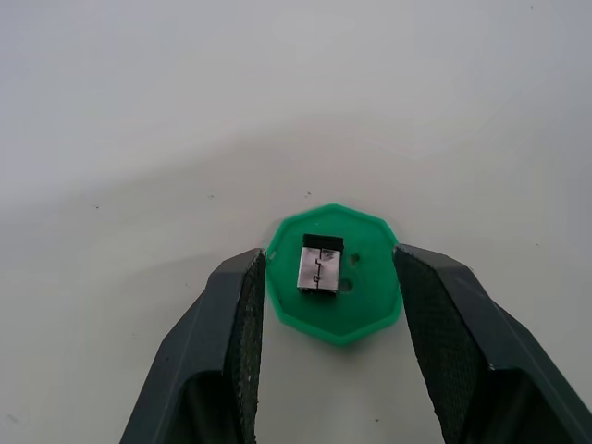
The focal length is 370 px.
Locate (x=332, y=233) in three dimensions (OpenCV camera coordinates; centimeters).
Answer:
(1.2, 0.2, 12.4)

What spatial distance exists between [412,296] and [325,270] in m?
0.03

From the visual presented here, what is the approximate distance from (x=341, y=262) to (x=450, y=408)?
0.186ft

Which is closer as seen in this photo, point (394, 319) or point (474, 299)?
point (474, 299)

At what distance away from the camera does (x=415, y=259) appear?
0.09 metres

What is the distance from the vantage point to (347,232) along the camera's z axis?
0.406 feet

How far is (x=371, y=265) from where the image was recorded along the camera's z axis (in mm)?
117

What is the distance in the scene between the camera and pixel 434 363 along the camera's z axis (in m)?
0.07

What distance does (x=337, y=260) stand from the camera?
0.11 metres

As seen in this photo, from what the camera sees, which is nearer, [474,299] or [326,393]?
[474,299]

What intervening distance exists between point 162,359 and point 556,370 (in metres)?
0.06

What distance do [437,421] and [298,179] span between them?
0.09m

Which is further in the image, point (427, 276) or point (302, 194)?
point (302, 194)

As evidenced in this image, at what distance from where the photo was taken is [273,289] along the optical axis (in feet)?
0.37

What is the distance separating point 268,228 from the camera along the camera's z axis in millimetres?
131

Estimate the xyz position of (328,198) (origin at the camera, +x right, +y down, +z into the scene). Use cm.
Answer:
(1.2, -1.1, 13.8)

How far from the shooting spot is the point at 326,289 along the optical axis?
10.8 centimetres
